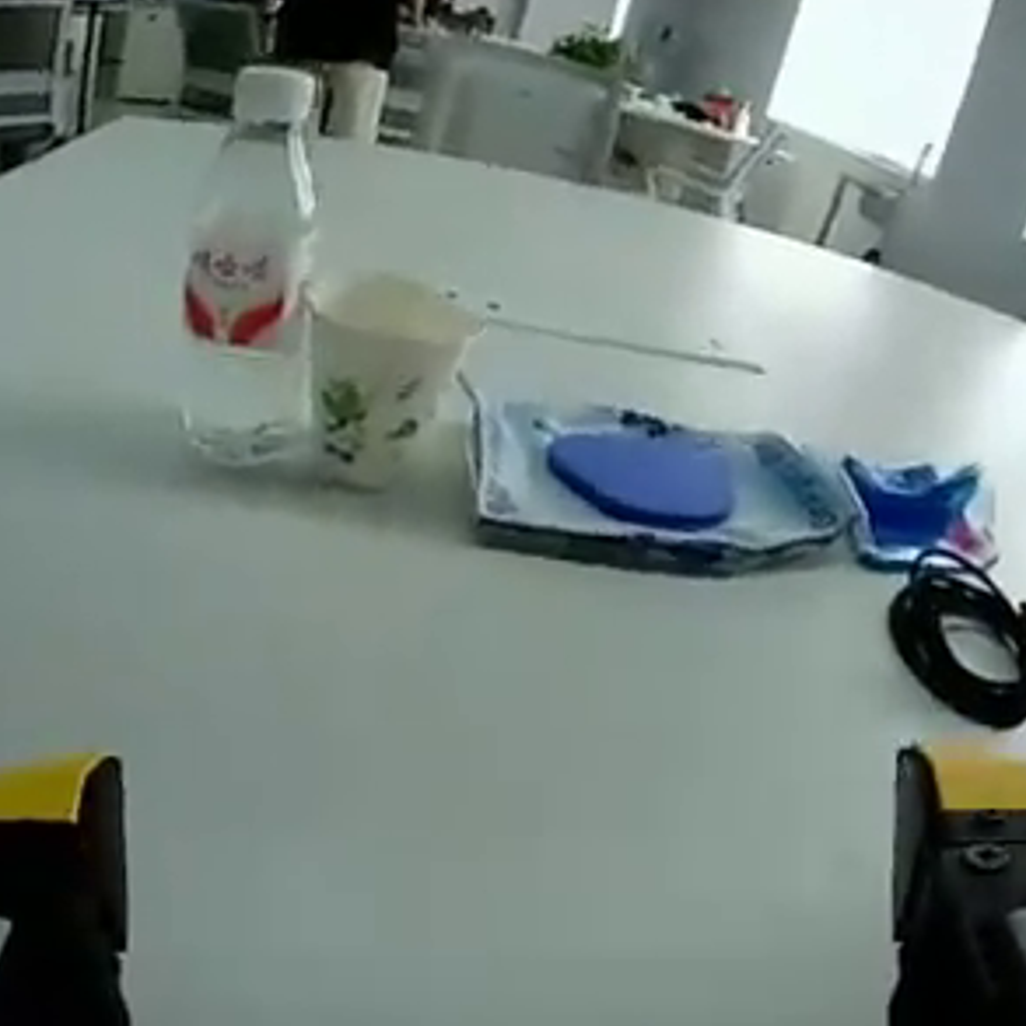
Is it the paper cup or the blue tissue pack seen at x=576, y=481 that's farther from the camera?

The blue tissue pack.

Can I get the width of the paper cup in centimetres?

About 6.0 cm.

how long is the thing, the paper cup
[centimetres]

About 9.4 cm.

